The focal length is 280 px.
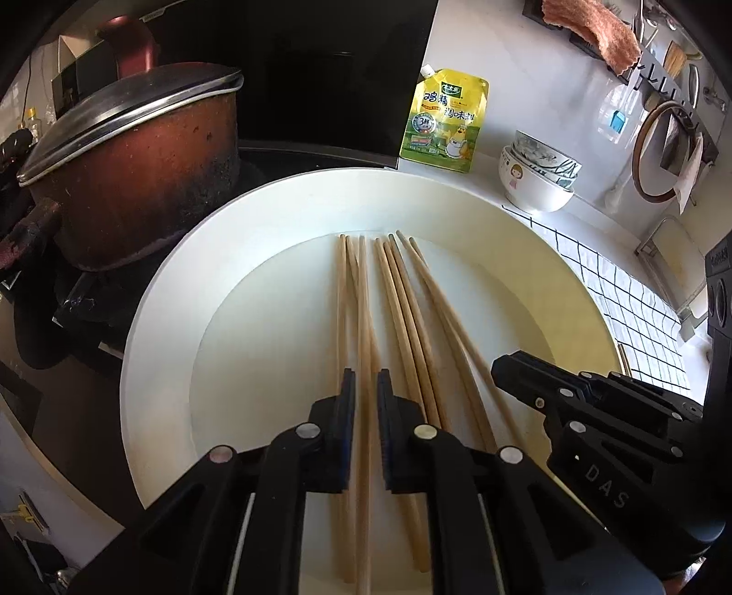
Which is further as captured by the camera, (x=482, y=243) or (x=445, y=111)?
(x=445, y=111)

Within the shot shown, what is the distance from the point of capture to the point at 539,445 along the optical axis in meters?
0.144

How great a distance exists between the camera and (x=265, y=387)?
14.6cm

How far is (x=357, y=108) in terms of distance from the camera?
1.043 feet

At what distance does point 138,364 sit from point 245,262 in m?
0.107

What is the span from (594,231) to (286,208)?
0.609m

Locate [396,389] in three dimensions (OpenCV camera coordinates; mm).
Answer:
(18, 47, 155)

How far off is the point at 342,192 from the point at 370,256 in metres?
0.054

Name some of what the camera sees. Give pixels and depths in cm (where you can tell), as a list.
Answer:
- yellow seasoning pouch (441, 121): 35.9 cm
- lidded reddish-brown pot (137, 182)
- wide white round basin (151, 293): 10.5 cm

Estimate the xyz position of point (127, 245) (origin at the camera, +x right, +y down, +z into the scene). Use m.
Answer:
(-0.142, -0.037, 0.120)

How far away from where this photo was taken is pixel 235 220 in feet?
0.508

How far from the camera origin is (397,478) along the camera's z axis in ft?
0.215

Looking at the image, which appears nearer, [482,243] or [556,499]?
[556,499]

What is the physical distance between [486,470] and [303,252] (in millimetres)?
186

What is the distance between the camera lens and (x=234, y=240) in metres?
0.161

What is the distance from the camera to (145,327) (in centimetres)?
9.9

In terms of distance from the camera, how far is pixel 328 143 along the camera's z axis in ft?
1.200

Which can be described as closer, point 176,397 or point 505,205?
point 176,397
